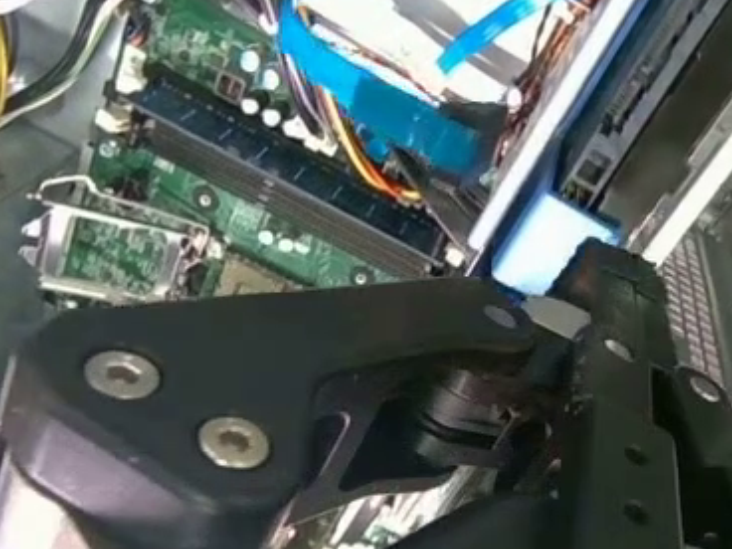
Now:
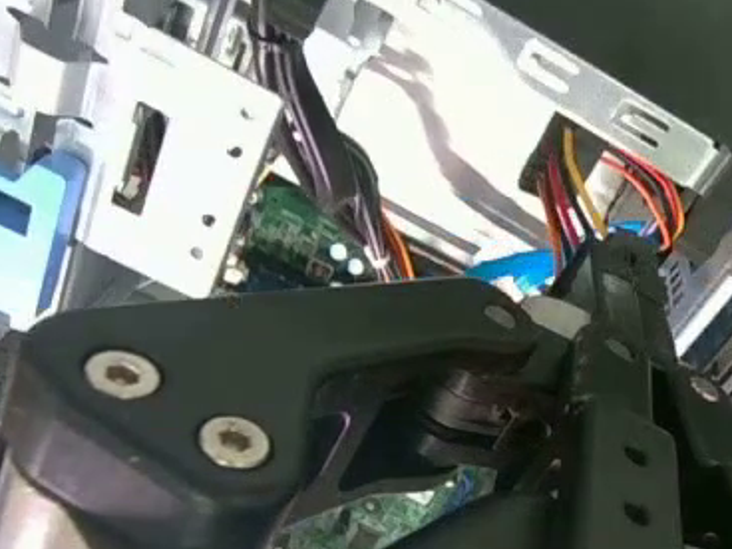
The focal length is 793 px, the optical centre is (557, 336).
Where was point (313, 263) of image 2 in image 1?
[222, 77]
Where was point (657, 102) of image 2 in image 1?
out of view
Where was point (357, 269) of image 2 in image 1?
[272, 83]
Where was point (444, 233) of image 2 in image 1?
[373, 51]
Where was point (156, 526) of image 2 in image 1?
on the gripper
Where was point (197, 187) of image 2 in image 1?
out of view
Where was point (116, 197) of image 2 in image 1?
out of view
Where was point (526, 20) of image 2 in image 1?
out of view
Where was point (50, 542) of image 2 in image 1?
on the gripper
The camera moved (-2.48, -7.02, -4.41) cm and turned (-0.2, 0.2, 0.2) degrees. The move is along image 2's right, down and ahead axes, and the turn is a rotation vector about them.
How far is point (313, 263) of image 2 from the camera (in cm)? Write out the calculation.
Match in image 1: (222, 77)
Lens distortion: small
Without the rotation = (222, 77) rotated by (0.2, -0.2, -0.2) degrees = (217, 75)
Parallax in y = 75 - 263 = -188 px
Pixels from centre = 75 - 336 = -261 px
Depth = (focal length × move down - pixels from centre × move ahead) / parallax = (793 × (-7.02) - (-261) × (-4.41)) / (-188) = (-5566.86 - 1151.01) / (-188) = -6717.87 / (-188) = 35.7 cm
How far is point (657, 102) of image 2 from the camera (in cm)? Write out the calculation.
Match in image 1: out of view, so can't triangulate
Depth ≈ 15.5 cm
